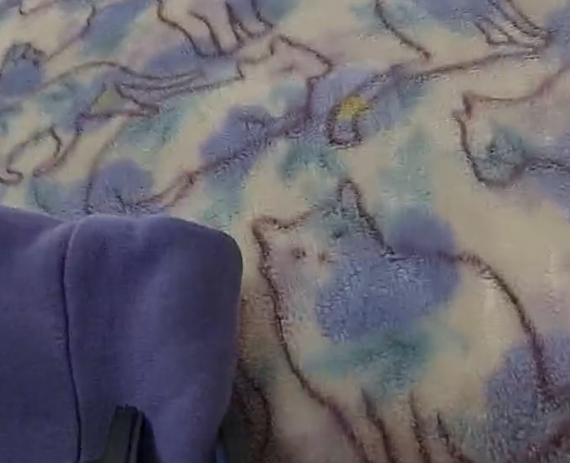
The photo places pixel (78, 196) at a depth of 20.4 centimetres.
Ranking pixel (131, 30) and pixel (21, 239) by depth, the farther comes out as pixel (131, 30).
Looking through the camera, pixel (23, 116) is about 24.5 centimetres away.
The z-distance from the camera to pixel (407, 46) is 19.5 centimetres.
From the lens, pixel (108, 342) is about 11.5 centimetres away.
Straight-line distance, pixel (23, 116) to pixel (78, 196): 8.1 centimetres.
